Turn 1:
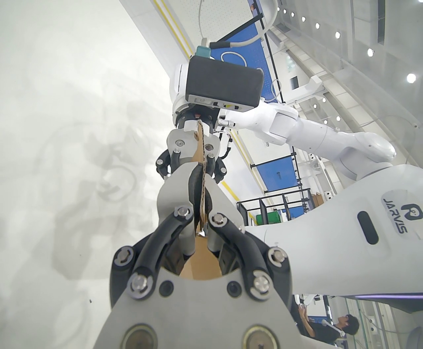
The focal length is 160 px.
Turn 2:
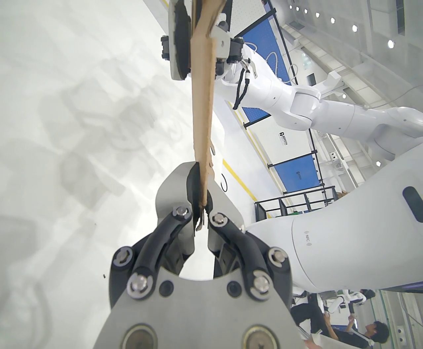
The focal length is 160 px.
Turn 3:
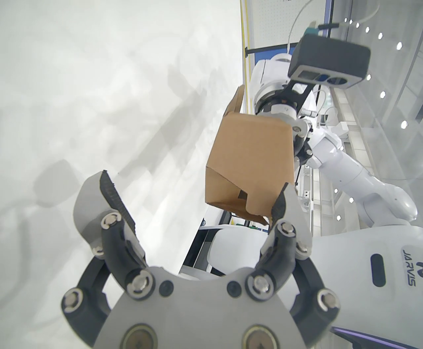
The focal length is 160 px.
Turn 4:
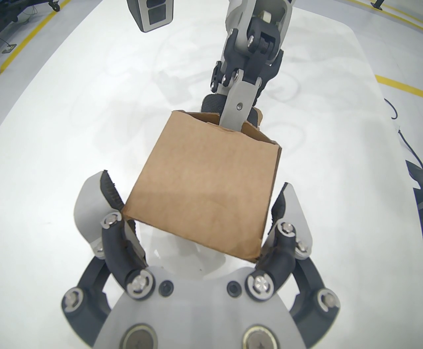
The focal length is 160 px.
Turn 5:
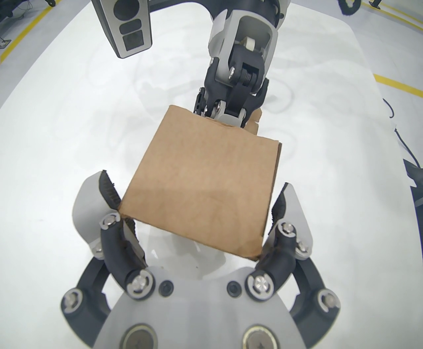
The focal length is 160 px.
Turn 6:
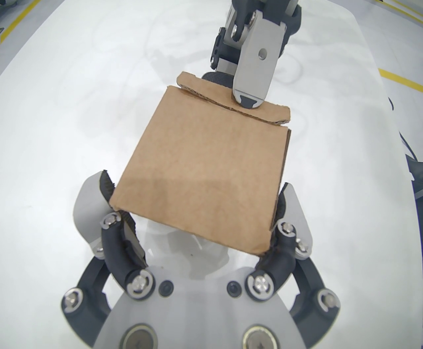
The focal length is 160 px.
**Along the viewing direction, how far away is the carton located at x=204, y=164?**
It's roughly 8.9 cm from the lens.

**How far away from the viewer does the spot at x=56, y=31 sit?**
Roughly 21.2 cm.

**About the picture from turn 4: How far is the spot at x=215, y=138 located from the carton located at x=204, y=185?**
Just about 3.5 cm.

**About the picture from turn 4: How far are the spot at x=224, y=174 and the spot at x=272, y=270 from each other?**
Just about 5.4 cm.

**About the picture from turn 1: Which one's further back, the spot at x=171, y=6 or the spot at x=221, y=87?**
I think the spot at x=171, y=6.

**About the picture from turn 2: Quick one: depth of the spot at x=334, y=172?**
That's 425.3 cm.

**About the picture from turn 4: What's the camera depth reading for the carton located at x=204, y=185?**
Approximately 9.2 cm.

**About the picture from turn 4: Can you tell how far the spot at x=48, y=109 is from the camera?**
It's 20.3 cm away.

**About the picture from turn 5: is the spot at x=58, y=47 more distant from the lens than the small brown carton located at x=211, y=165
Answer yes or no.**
yes

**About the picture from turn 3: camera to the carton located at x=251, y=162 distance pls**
The depth is 14.9 cm.

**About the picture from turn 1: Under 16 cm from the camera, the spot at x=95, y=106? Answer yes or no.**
no

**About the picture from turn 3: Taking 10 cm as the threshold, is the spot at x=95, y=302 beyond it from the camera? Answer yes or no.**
no

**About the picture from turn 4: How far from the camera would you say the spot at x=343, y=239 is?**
Roughly 17.0 cm.

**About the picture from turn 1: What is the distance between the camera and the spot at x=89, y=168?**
About 24.8 cm.

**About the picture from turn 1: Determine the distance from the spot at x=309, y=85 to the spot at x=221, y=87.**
Around 621.9 cm.

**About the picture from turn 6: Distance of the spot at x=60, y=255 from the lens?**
I'd estimate 13.1 cm.

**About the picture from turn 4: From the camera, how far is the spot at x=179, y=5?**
31.2 cm or so.

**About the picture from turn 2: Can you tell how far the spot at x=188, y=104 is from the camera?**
Depth: 48.8 cm.

